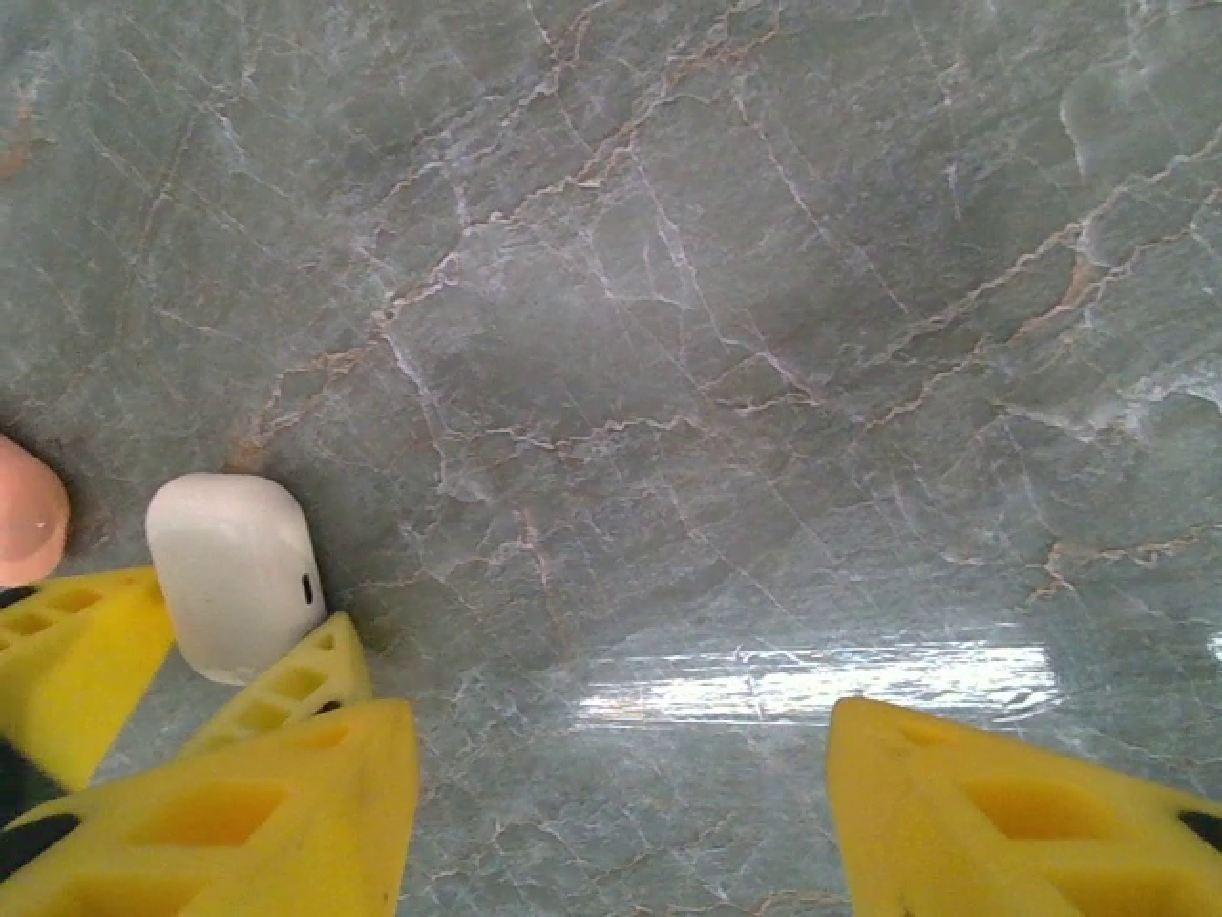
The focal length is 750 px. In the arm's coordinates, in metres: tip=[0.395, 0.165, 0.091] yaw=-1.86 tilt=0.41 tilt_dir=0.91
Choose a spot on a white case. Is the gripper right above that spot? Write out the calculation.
White case: pixel (231, 549)
Going straight down, the gripper lands at: (748, 525)
Gap right in the picture ≈ -0.122 m
Gap up in the picture ≈ -0.017 m
Picture right, in the arm's axes = (cos(yaw), sin(yaw)) = (cos(-1.86), sin(-1.86)) = (-0.285, -0.958)
Picture up, in the arm's axes = (-sin(yaw), cos(yaw)) = (0.958, -0.285)
Move = gap right × picture right + gap up × picture up = -0.122 × (-0.285, -0.958) + (-0.017) × (0.958, -0.285) = (0.018, 0.122) m
Target = tip + move = (0.395, 0.165) + (0.018, 0.122) = (0.413, 0.287) m
Distance to move = √(0.018² + 0.122²) = 0.123 m
Lined up (within 0.02 m)? 0.123 ≥ 0.02, so no
